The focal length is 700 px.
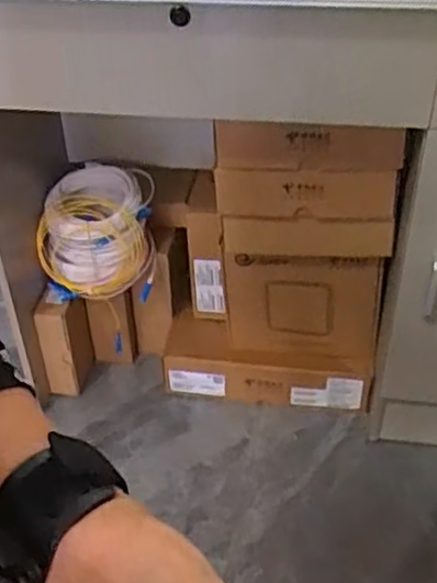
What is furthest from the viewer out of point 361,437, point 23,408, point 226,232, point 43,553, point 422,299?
point 361,437

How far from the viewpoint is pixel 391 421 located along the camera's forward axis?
3.918 feet

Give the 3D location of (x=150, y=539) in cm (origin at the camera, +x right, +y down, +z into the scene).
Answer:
(-2.5, 9.3, 26.2)

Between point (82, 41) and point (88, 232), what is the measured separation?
382 millimetres

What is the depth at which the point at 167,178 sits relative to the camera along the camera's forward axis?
4.232ft

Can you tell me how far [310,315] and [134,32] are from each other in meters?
0.570

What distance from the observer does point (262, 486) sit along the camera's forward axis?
1.120m

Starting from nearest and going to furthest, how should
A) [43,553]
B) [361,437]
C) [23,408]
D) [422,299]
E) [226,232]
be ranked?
[43,553] < [23,408] < [422,299] < [226,232] < [361,437]

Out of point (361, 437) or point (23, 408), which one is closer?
point (23, 408)

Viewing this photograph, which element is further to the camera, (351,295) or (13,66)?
(351,295)

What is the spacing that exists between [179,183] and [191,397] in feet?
1.279

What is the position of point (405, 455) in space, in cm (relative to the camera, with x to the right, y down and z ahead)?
(31.4, 27.5, 117.8)

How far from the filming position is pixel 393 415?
3.911ft

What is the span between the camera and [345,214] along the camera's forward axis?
1008 millimetres

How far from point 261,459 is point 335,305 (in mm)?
283

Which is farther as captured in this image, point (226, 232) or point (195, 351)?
point (195, 351)

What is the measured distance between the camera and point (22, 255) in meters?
1.183

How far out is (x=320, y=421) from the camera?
4.034ft

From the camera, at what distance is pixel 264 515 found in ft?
3.555

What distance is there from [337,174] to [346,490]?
0.505 meters

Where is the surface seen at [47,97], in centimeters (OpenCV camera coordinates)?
(-21.5, -24.4, 88.6)

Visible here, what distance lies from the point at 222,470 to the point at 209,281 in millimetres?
331

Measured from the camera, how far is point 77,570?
0.262m
